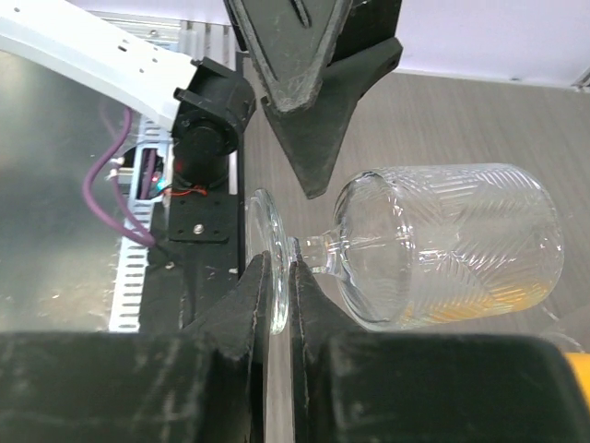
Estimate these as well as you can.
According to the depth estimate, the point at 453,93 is 69 cm from the camera.
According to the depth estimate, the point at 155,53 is 38 cm from the camera.
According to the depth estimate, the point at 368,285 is 15 cm from the camera.
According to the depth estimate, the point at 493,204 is 15 cm from the camera.
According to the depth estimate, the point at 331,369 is 3 cm from the camera.
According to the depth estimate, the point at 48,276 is 40 cm from the camera.
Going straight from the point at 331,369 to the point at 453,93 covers 75 cm.
